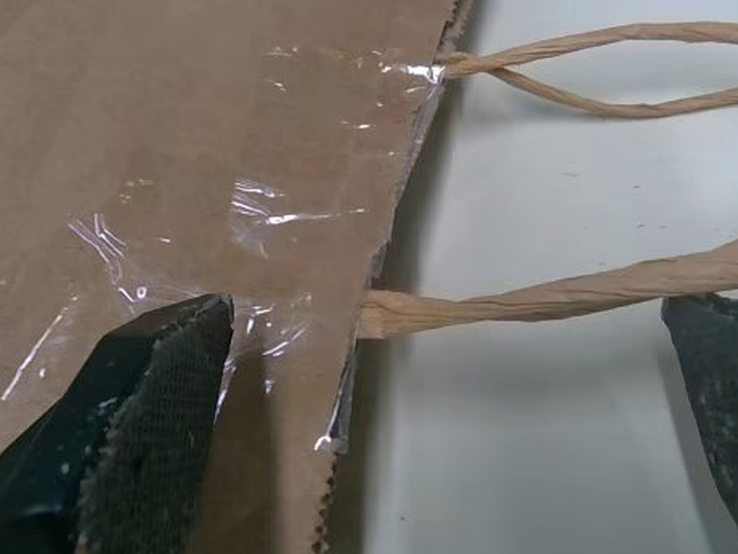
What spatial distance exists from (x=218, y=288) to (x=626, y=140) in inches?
3.42

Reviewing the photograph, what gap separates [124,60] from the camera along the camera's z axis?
0.134m

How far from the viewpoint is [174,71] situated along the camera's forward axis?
13.3 centimetres

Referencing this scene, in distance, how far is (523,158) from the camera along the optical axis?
0.135 m

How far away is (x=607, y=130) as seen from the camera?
0.432ft

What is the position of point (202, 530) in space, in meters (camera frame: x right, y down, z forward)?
(-0.024, 0.037, 0.094)

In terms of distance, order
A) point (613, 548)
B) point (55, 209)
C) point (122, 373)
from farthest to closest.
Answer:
1. point (55, 209)
2. point (613, 548)
3. point (122, 373)

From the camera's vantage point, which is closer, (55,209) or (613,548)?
(613,548)

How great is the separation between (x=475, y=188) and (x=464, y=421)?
5.1 cm

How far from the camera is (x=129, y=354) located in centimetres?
7.6

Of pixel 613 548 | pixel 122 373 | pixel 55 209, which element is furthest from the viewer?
pixel 55 209

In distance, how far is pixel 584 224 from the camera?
0.401 ft

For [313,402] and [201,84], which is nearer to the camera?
[313,402]

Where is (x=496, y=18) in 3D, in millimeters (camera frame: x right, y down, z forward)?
(33, -66, 159)

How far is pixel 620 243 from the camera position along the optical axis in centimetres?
11.7

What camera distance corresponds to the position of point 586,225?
4.80 inches

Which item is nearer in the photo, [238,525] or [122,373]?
[122,373]

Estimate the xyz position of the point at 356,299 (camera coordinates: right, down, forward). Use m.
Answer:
(-0.002, 0.004, 0.111)

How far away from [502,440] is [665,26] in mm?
95

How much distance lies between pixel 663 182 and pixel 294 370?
7.9cm

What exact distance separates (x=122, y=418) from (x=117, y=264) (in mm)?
54

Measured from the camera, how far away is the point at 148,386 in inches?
2.86

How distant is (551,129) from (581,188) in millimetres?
17
